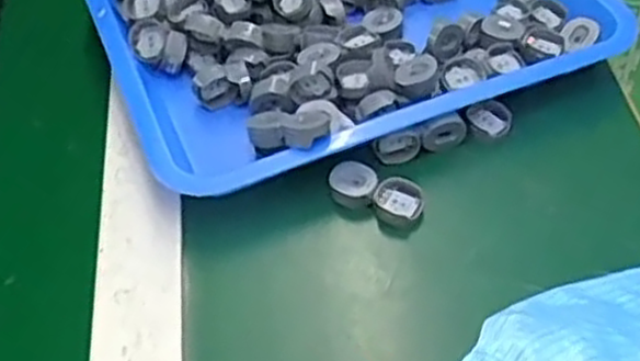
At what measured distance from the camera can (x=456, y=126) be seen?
50.7cm

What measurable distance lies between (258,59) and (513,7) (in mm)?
185

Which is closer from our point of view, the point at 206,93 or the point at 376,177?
the point at 376,177

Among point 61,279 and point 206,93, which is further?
point 206,93

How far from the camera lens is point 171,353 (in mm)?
437

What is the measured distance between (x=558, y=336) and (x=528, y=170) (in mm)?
174

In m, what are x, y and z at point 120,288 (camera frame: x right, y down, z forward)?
(-0.112, 0.060, 0.468)

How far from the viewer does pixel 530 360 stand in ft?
1.11

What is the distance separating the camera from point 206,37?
0.56 metres

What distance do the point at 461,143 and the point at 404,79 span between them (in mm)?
54

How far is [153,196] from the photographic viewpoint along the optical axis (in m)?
0.50

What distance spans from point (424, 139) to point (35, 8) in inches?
12.77

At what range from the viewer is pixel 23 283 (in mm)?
487

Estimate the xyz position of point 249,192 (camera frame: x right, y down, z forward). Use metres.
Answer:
(-0.042, 0.007, 0.491)

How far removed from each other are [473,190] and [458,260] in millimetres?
45

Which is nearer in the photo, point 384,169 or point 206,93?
point 384,169

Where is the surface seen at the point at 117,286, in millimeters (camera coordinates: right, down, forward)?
(-114, 60, 469)

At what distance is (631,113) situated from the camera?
521mm

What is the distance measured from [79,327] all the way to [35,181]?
0.11 m

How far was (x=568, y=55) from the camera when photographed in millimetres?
525

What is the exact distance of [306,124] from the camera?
48.3 centimetres
